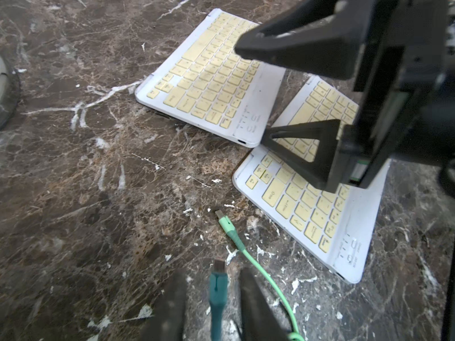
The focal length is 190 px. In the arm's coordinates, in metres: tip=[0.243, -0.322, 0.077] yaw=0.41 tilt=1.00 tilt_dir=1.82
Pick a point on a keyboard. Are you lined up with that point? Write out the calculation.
Keyboard: at (212, 89)
Going straight down, the gripper lands at: (211, 278)
Error right in the picture: about 0.016 m
Error up in the picture: about 0.199 m
Picture right, in the arm's axes = (cos(yaw), sin(yaw)) = (cos(0.41), sin(0.41)) = (0.917, 0.399)
Picture up, in the arm's axes = (-sin(yaw), cos(yaw)) = (-0.399, 0.917)
Move = error right * picture right + error up * picture up = 0.016 * (0.917, 0.399) + 0.199 * (-0.399, 0.917) = (-0.065, 0.189) m
Goal = tip + move = (0.243, -0.322) + (-0.065, 0.189) = (0.178, -0.133) m
Length of the move = sqrt((-0.065)^2 + 0.189^2) = 0.200 m
Lined up (within 0.02 m)? 0.200 >= 0.02, so no
